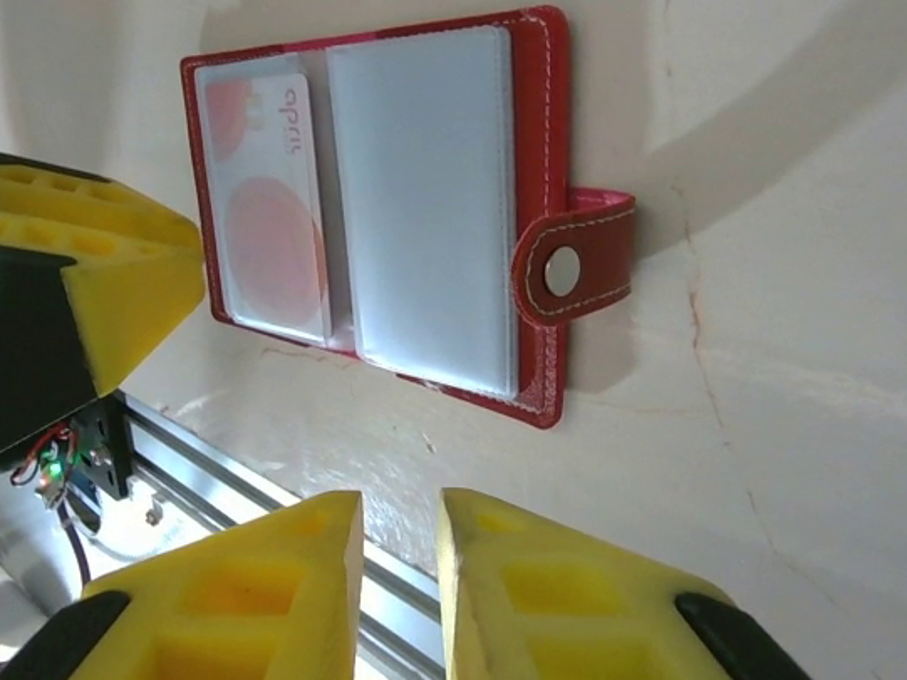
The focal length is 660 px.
forward distance from the fingertips along the tool axis to the white credit card @ (255, 118)	15.0 cm
the white credit card @ (255, 118) offset left or right of the gripper	4.8 cm left
